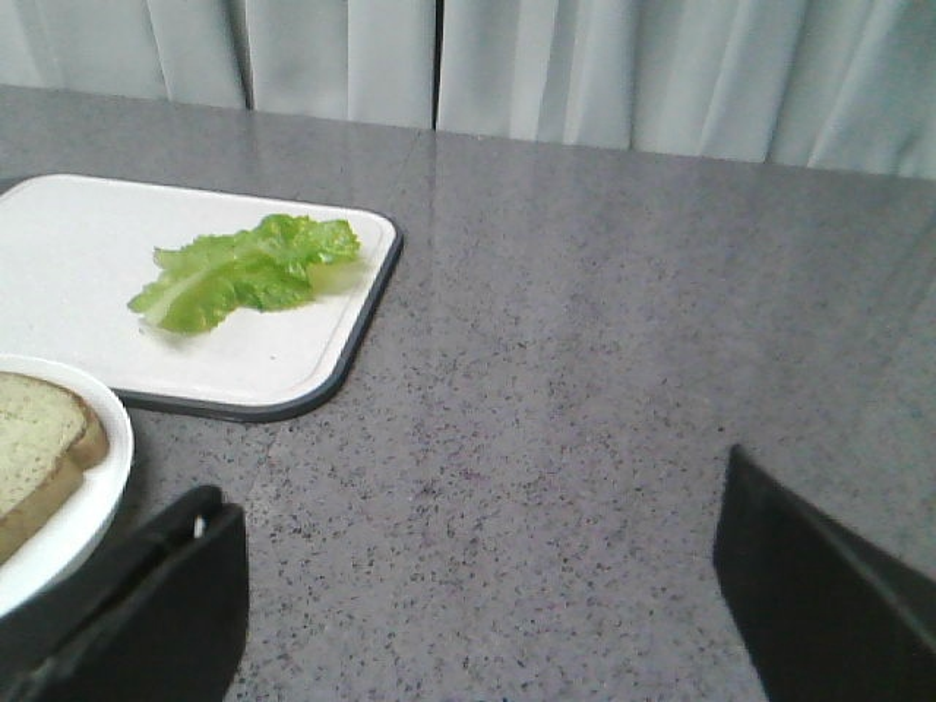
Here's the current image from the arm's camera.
1. If the camera were rotated 180 degrees about its viewing axis, would the lettuce appear to the left of the gripper?
(A) yes
(B) no
(B) no
2. Relative to the lettuce, does the gripper go toward or away from it when sliding slightly right in the camera's view?
(A) toward
(B) away from
(B) away from
